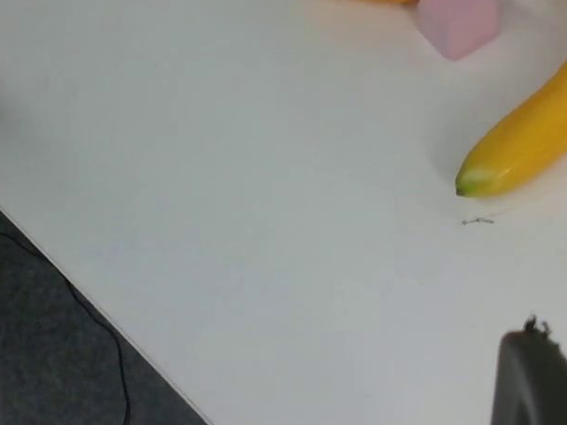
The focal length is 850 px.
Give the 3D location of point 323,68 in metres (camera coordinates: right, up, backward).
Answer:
(0.027, 0.096, -0.561)

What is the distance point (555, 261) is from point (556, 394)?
15.15 inches

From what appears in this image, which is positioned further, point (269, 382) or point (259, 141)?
point (259, 141)

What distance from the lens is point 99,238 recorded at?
0.528 m

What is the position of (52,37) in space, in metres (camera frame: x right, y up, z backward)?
(-0.175, 0.133, -0.631)

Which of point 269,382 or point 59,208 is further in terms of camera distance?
point 59,208

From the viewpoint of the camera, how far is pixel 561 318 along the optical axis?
17.54 inches

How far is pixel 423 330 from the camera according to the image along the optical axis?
0.456 meters

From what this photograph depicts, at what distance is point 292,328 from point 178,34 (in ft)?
0.816

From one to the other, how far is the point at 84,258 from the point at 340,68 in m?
0.207

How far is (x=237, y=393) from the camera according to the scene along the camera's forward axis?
1.499ft

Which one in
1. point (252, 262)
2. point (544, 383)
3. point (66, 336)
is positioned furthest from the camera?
point (66, 336)

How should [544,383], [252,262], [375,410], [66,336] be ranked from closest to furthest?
[544,383]
[375,410]
[252,262]
[66,336]

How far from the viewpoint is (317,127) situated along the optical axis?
0.538 metres

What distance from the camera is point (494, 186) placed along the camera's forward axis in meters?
0.469

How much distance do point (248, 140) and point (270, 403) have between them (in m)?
0.175

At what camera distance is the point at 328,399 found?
446 millimetres

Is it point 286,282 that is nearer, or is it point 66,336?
point 286,282

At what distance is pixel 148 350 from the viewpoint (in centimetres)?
48.1

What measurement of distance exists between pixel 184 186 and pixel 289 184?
6.8 centimetres

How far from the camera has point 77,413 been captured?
1283 mm

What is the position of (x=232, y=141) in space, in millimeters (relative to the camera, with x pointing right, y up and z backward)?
(-33, 46, -546)

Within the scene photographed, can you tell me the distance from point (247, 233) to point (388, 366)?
117 millimetres
